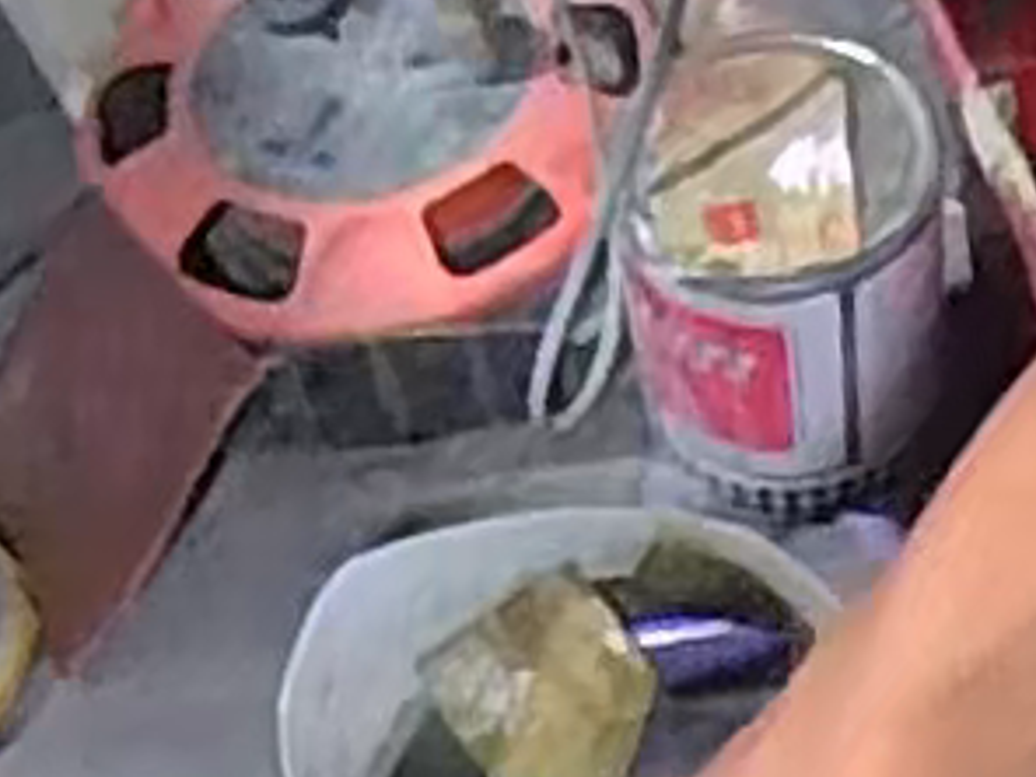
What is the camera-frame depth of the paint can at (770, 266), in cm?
78.3
